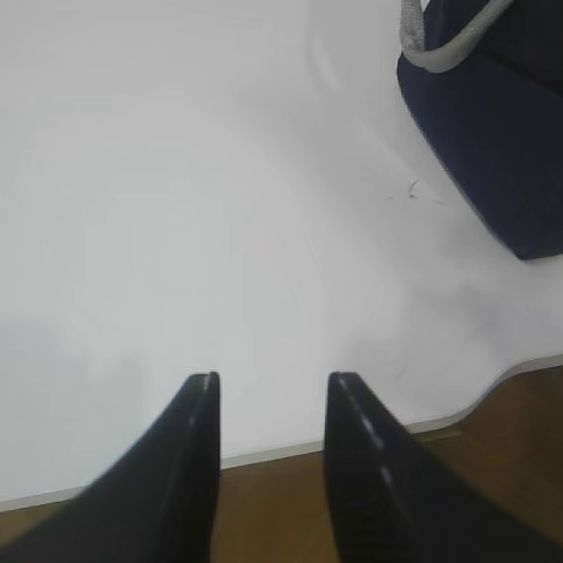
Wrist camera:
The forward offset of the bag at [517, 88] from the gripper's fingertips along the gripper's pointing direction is 9.6 in.
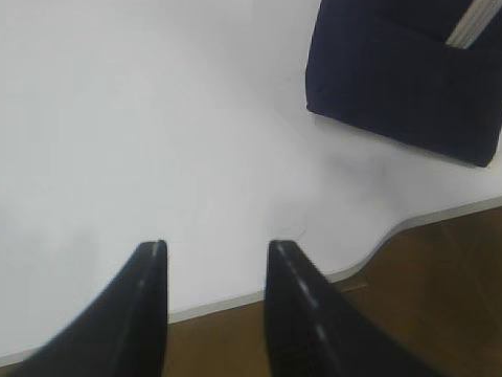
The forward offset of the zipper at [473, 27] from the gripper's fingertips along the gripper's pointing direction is 8.6 in.
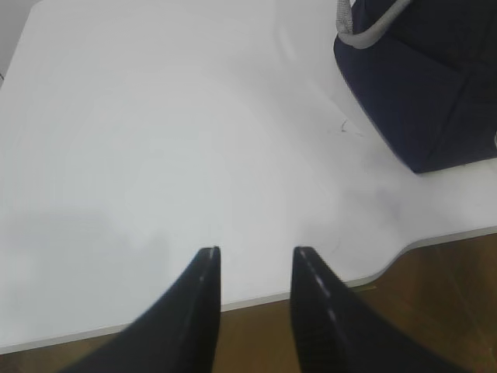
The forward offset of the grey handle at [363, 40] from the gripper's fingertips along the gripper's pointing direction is 10.8 in.
